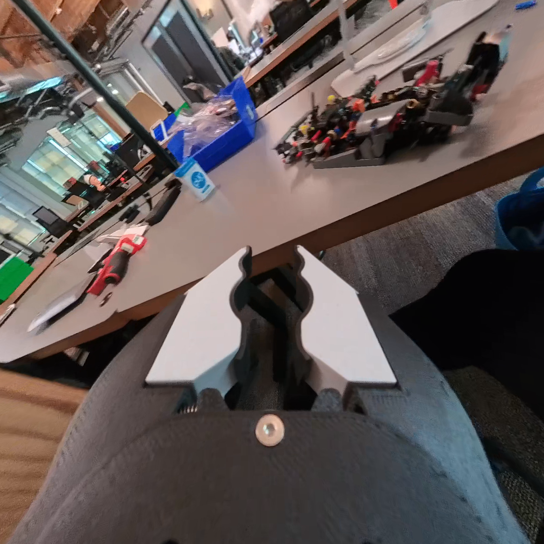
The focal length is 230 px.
Quick one: depth of pixel column 463, row 252? In cm, please. Use a full sentence.
The distance from the camera to pixel column 463, row 252 comes out to 89.2 centimeters.
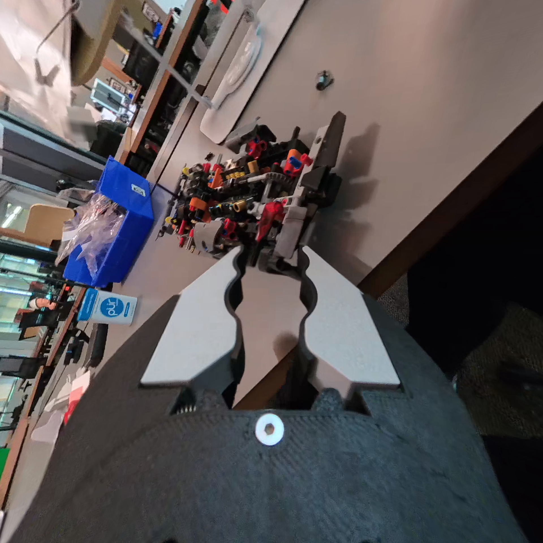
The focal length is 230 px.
Quick one: depth of pixel column 443, row 318? In cm, please. Use a full sentence.
The distance from the camera to pixel column 443, row 318 comes out to 16.8 centimeters.
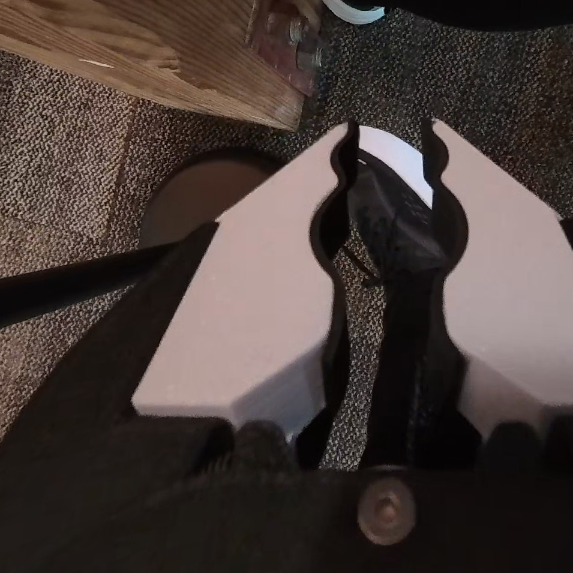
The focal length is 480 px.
Quick one: depth of pixel column 549, row 86? In cm, please. Use a full sentence.
The distance from the camera to pixel column 549, row 86 comes out to 52.2 centimeters.
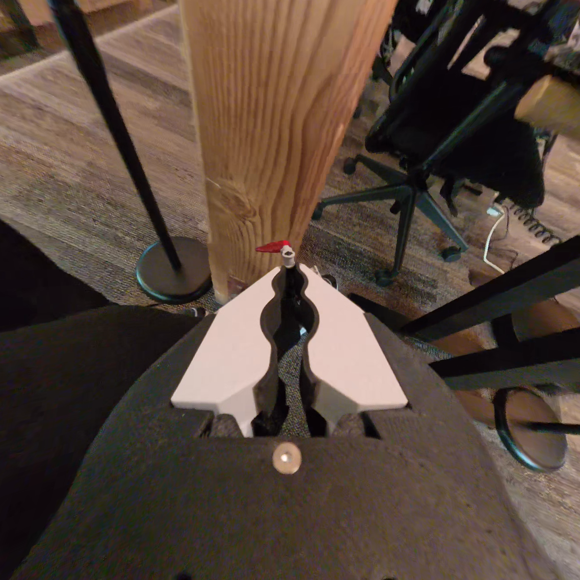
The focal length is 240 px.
Quick one: depth of pixel column 166, row 383? In cm, please. Use a full sentence.
The distance from the camera to pixel column 166, row 383 comes out to 6.8 centimeters.
